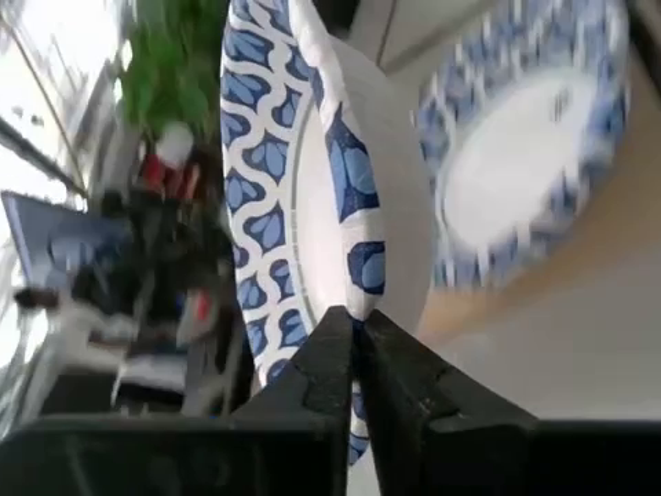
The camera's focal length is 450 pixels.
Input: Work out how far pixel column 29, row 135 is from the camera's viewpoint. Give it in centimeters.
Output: roughly 328.7 centimeters
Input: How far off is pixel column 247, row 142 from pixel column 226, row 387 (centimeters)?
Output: roughly 102.8 centimeters
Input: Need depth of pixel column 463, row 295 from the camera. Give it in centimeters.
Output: roughly 32.5 centimeters
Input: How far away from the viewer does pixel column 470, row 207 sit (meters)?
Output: roughly 0.341 meters
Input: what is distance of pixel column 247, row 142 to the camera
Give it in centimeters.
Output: roughly 20.1 centimeters
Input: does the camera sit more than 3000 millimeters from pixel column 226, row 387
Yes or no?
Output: no
